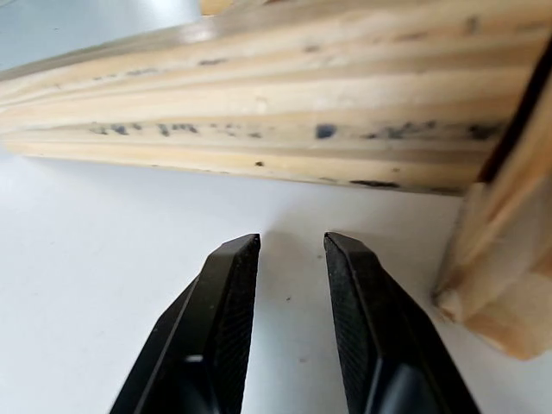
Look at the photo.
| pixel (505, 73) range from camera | 0.062 metres. |
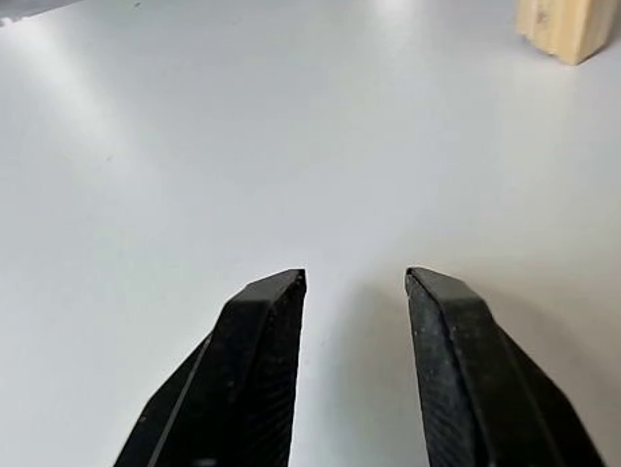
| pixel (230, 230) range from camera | 0.154 metres. |
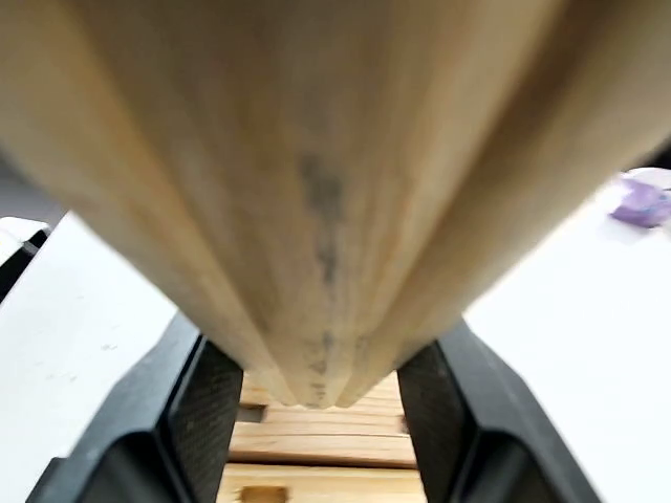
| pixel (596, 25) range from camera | 0.029 metres. |
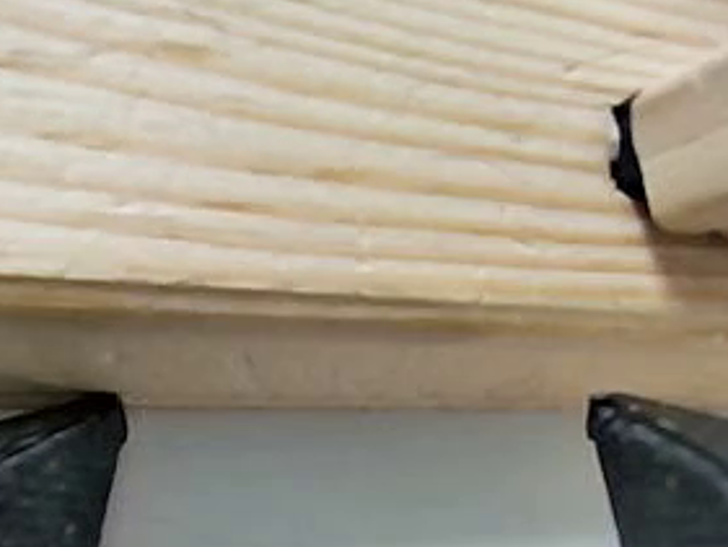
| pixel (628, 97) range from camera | 0.118 metres. |
